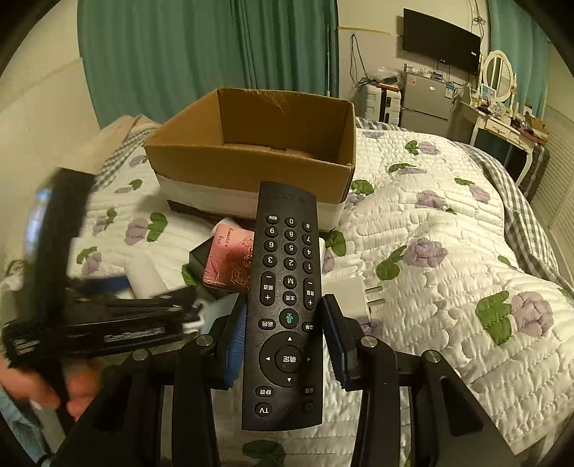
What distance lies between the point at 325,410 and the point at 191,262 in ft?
0.606

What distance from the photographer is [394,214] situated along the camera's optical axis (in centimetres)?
22.7

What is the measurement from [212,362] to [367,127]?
19.19 inches

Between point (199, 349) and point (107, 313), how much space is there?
2.49 inches

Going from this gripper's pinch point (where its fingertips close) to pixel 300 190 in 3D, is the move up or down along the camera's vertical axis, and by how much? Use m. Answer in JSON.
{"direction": "up", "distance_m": 0.070}

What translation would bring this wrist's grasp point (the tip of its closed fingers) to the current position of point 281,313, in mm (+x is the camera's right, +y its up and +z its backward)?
(-4, 2, 26)

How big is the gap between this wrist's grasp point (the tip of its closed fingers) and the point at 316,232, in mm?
46

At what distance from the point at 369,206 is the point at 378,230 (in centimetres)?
3.8

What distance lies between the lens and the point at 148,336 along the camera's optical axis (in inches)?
4.23

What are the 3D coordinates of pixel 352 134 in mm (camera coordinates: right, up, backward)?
(73, 119, -219)

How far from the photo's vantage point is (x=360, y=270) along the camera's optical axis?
21.4cm

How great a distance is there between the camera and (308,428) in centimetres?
11.1

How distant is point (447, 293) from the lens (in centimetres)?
12.7

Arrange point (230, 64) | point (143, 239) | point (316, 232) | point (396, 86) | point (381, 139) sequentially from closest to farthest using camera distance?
1. point (316, 232)
2. point (143, 239)
3. point (381, 139)
4. point (396, 86)
5. point (230, 64)

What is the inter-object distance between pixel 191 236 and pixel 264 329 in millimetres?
186

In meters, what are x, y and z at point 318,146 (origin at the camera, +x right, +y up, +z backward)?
(0.053, 0.156, -0.336)

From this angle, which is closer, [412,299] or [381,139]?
[412,299]

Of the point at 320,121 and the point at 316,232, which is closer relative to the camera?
the point at 316,232

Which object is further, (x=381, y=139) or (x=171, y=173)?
(x=381, y=139)

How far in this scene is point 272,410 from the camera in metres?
0.078

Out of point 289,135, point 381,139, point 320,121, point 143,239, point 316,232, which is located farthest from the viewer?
point 381,139

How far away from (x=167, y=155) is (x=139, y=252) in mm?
118

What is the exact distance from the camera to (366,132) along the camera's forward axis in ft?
1.252

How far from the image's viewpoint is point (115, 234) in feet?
0.804

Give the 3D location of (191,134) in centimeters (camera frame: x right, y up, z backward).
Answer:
(-13.1, 14.8, -26.0)

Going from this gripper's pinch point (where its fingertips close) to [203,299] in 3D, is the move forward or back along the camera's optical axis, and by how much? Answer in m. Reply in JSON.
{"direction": "forward", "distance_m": 0.074}

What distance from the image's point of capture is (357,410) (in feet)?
0.364
